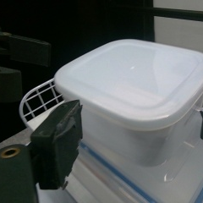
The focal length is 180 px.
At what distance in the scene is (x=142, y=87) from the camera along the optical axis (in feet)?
0.591

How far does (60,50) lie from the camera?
1271 mm

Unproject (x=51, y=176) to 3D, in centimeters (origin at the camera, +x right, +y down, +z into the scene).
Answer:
(-2.0, 3.0, 7.7)

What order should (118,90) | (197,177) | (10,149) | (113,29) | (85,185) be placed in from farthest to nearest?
(113,29) → (85,185) → (118,90) → (197,177) → (10,149)

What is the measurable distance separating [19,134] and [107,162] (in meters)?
1.383

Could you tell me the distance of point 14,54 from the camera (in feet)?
0.661

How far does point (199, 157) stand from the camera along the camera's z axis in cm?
15.5

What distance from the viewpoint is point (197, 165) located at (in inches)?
5.93

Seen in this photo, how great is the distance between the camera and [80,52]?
136.7cm

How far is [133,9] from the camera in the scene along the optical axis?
41.94 inches

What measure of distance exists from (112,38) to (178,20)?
23.19 inches

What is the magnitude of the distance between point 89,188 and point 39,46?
171 millimetres

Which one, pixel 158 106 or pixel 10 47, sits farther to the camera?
pixel 10 47

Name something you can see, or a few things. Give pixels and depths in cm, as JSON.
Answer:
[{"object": "tub", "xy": [138, 92], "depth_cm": 17.4}]

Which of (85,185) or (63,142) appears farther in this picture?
(85,185)

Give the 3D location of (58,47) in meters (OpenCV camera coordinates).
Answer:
(-0.274, -0.354, 1.255)

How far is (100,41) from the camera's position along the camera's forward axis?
143.1cm

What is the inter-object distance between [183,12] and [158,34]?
0.842 m
